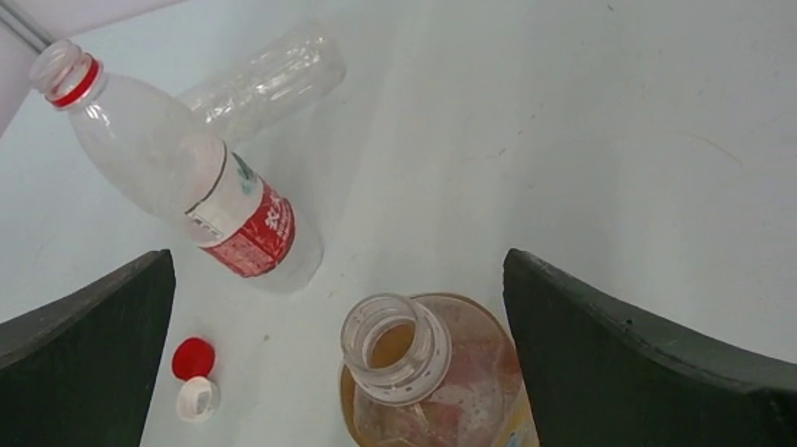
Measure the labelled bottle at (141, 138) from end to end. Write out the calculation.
True span ≈ 22.2 cm
Endpoints: (46, 49), (300, 286)
Span in pixels = √((300 − 46)² + (286 − 49)²) = 347 px
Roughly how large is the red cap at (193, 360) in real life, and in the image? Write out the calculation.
True span ≈ 2.8 cm
Endpoints: (193, 338), (193, 377)
Span in pixels = 377 − 338 = 39 px
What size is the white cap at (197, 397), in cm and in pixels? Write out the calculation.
True span ≈ 3.1 cm
Endpoints: (197, 377), (197, 421)
Span in pixels = 421 − 377 = 44 px
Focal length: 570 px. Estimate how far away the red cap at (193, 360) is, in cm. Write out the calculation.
Depth = focal length × true span / span in pixels = 570 × 2.8 / 39 = 40.9 cm
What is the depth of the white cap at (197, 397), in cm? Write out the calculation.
Depth = focal length × true span / span in pixels = 570 × 3.1 / 44 = 40.2 cm
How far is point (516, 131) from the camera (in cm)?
40.5
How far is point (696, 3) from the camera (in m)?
0.39
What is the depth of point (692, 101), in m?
0.35
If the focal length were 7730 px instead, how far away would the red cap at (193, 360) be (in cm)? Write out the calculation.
Depth = focal length × true span / span in pixels = 7730 × 2.8 / 39 = 555.0 cm
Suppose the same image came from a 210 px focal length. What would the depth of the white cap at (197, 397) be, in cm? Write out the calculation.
Depth = focal length × true span / span in pixels = 210 × 3.1 / 44 = 14.8 cm
